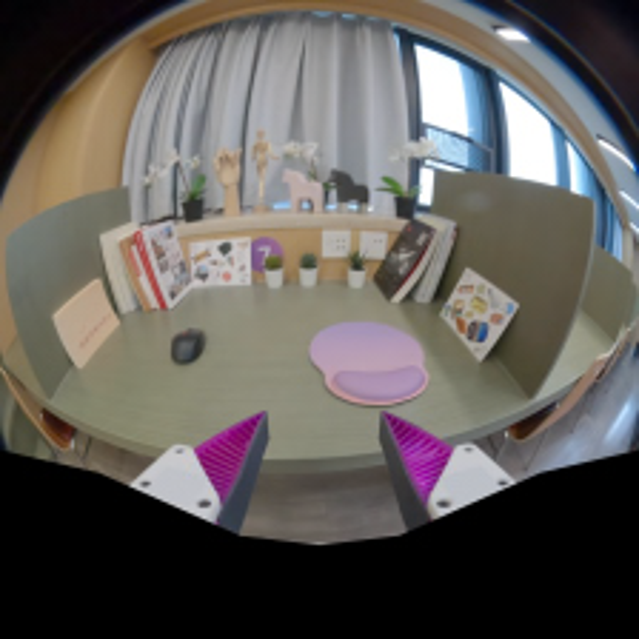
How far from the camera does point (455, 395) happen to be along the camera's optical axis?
37.7cm

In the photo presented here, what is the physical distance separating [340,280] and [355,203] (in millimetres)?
307

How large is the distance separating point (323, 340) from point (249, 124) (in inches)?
38.43

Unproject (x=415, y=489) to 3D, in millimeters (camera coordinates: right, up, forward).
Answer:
(36, -65, 73)

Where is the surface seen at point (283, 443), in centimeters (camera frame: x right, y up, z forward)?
(-4.9, -17.1, 30.9)

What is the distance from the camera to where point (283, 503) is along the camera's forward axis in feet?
2.71

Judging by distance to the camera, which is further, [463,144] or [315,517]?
[463,144]

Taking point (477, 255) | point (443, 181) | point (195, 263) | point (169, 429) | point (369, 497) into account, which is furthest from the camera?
point (369, 497)

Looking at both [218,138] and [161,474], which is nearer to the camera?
[161,474]

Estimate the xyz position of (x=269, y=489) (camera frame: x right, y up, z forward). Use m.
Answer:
(-0.220, -0.744, 0.885)

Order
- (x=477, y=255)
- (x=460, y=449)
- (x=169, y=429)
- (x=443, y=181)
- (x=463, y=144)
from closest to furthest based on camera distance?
(x=460, y=449) < (x=169, y=429) < (x=477, y=255) < (x=443, y=181) < (x=463, y=144)

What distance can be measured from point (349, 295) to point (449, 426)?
0.48 metres

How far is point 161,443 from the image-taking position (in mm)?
278

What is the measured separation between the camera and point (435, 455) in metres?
0.09

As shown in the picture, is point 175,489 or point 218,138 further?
point 218,138

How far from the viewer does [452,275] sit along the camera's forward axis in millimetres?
636

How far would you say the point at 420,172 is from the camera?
1087mm

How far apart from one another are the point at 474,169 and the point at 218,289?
1.60m

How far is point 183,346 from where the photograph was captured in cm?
44.1

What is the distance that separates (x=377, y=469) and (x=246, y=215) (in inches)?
46.37

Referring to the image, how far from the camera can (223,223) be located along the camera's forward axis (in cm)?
69.8

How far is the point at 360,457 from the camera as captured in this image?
29.8 centimetres

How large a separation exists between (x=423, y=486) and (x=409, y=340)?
469mm
